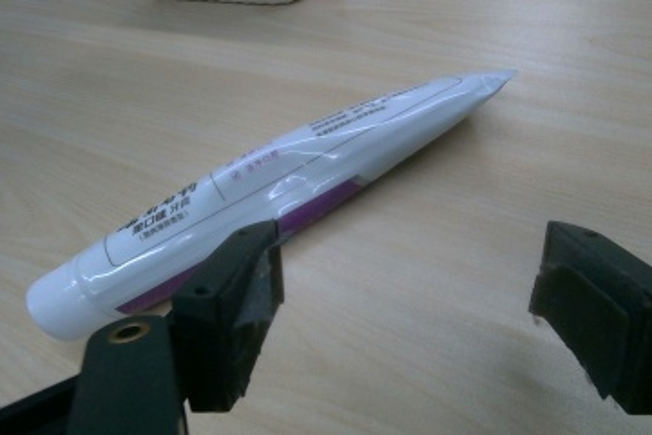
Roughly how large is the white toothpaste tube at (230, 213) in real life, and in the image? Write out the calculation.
Actual size ≈ 19.7 cm
Endpoints: (31, 316), (506, 71)
Size in pixels = √((506 − 31)² + (316 − 71)²) = 534 px
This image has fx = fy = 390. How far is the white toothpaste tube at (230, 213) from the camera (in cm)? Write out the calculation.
Distance = focal length × actual size ÷ size in pixels = 390 × 19.7 ÷ 534 = 14.4 cm
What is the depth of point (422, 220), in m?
0.157
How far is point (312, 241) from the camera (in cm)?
16.1
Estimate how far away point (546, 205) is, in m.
0.150
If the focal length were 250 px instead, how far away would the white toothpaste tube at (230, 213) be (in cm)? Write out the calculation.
Distance = focal length × actual size ÷ size in pixels = 250 × 19.7 ÷ 534 = 9.2 cm
